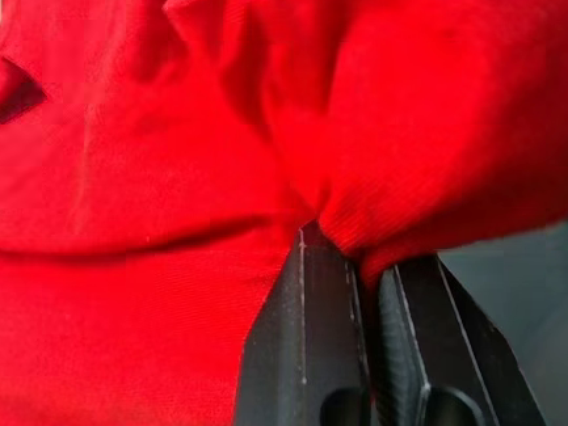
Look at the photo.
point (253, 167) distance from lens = 106 millimeters
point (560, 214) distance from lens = 69 millimeters
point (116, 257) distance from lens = 120 millimeters
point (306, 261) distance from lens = 70 millimeters
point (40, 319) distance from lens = 123 millimeters
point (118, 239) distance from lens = 115 millimeters
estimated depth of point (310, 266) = 70 millimeters
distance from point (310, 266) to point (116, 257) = 66 millimeters
